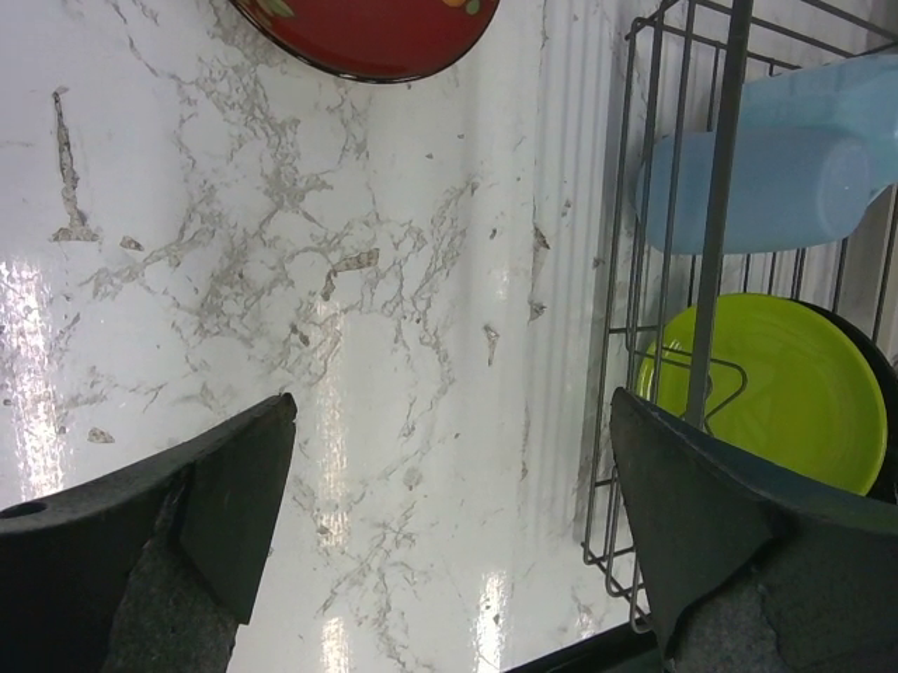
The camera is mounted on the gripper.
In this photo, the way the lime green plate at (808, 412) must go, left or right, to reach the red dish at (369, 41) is left.
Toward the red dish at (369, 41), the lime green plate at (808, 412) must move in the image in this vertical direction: up.
